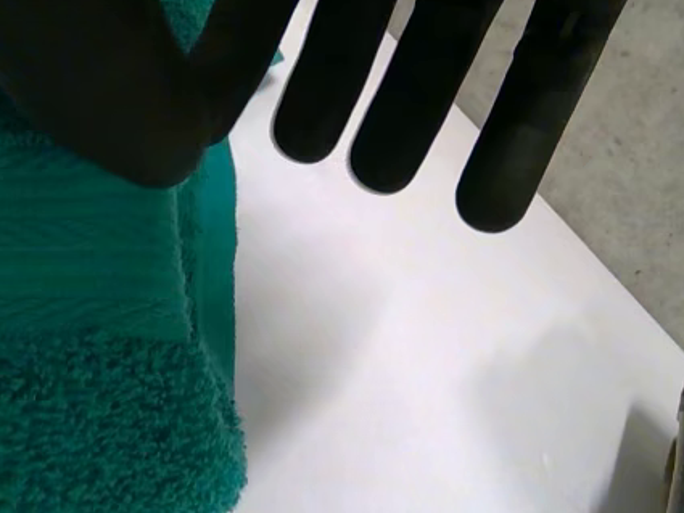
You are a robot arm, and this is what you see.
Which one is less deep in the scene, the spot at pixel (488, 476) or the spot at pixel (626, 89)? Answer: the spot at pixel (488, 476)
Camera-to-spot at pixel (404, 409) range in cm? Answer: 27.3 centimetres
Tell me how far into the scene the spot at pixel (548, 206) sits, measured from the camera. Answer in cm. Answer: 58.9 centimetres
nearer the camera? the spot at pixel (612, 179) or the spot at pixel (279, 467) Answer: the spot at pixel (279, 467)
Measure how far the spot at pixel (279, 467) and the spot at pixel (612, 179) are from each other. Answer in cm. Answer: 49.0 centimetres
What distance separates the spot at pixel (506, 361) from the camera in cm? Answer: 35.0 centimetres
